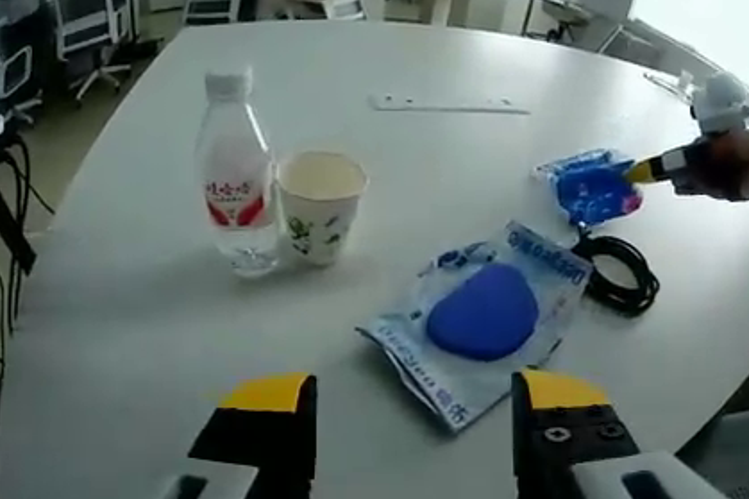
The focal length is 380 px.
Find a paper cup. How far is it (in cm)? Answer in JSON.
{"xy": [319, 183], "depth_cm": 31.3}
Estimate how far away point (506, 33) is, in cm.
360.5
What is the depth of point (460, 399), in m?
0.242
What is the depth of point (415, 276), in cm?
33.1
